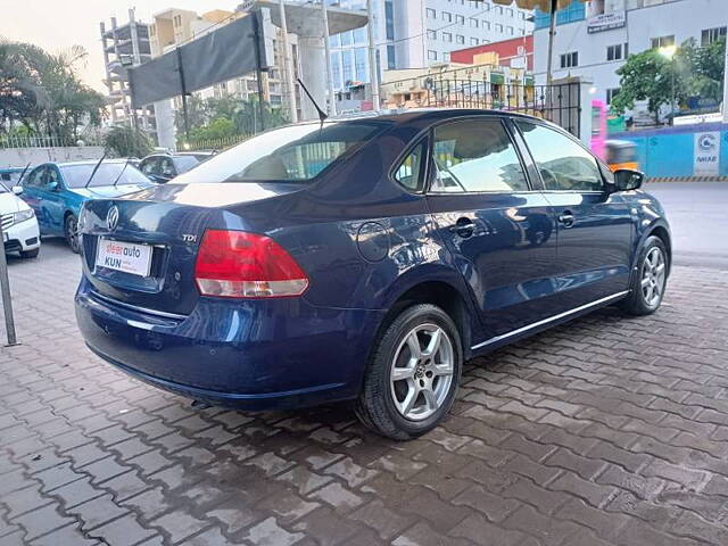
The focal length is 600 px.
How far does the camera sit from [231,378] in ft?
7.85

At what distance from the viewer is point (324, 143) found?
3.09m

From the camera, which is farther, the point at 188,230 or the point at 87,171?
the point at 87,171

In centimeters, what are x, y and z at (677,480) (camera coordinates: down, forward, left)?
(86, 248, -130)

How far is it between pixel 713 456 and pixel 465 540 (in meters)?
1.28

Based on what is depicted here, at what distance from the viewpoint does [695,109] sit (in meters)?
39.0

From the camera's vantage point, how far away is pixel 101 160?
9820 millimetres

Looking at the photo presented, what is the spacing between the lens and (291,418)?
324 cm

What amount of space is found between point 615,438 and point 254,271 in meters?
1.88

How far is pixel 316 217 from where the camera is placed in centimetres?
252

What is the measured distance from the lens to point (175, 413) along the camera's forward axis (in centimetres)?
341

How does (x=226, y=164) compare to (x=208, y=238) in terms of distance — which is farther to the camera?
(x=226, y=164)

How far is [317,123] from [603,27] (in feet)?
167

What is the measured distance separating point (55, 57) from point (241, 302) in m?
26.8

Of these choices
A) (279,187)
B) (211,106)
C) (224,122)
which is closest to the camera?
(279,187)

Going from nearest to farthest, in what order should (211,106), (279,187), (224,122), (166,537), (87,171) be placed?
(166,537) < (279,187) < (87,171) < (224,122) < (211,106)

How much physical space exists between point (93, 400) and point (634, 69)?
40357 millimetres

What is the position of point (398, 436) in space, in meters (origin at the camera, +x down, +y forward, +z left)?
(0.78, 2.86, -0.17)

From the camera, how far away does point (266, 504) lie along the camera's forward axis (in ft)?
8.05

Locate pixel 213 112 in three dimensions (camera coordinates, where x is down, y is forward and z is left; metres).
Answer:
(-18.89, 70.31, 17.69)

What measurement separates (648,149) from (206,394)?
74.2ft

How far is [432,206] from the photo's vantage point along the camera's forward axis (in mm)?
2943
